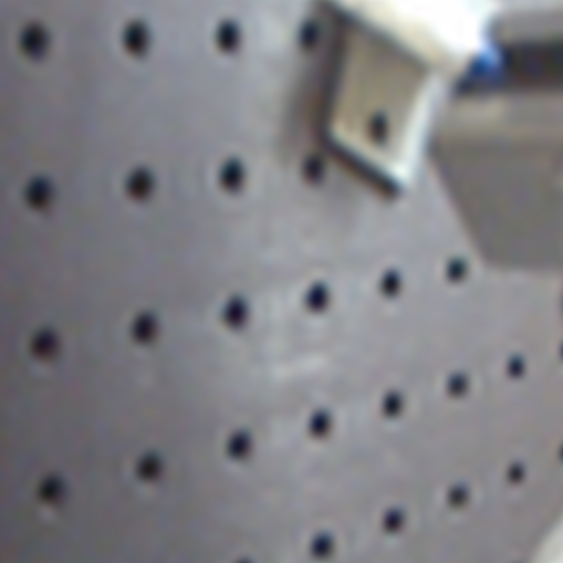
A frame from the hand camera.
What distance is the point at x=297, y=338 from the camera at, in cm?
27 cm.
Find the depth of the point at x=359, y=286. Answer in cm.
28 cm.
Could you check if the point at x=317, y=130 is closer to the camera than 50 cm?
Yes.
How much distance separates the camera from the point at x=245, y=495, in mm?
262 mm.
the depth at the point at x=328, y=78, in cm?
27 cm.
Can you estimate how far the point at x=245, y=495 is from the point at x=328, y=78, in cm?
8 cm.
